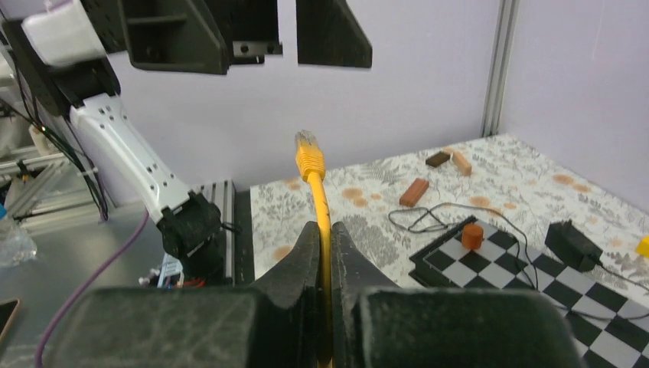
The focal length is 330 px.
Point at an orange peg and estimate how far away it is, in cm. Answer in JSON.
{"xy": [472, 234], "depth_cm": 50.2}
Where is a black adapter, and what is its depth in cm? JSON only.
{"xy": [574, 244], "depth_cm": 49.3}
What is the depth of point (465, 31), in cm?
78.8
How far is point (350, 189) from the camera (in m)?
0.76
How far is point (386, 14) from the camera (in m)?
0.73
